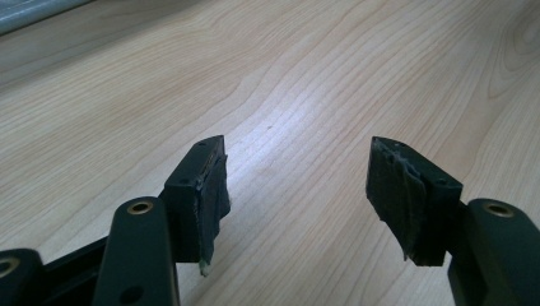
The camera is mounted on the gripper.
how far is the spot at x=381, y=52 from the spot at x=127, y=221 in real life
207 millimeters.
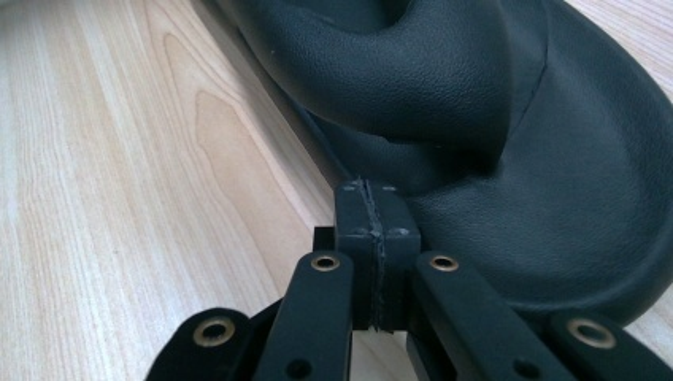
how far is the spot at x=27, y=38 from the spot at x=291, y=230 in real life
246 millimeters.
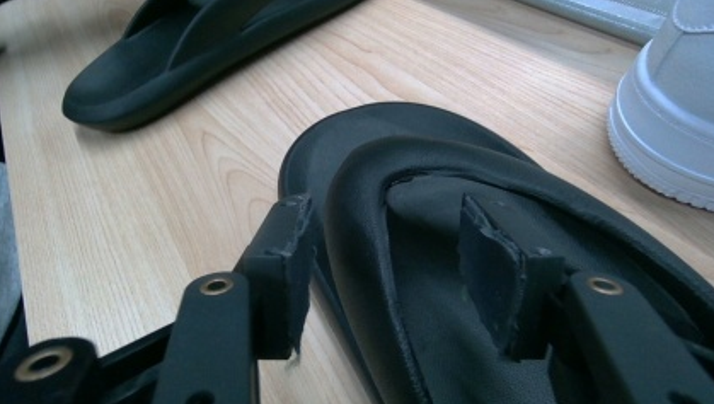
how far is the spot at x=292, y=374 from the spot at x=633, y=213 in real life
162 millimeters.
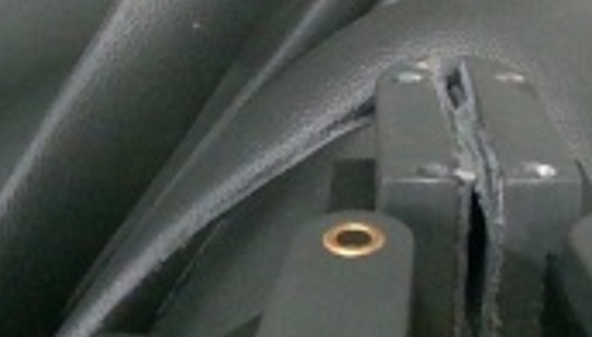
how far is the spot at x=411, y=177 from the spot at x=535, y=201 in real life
14 millimeters.
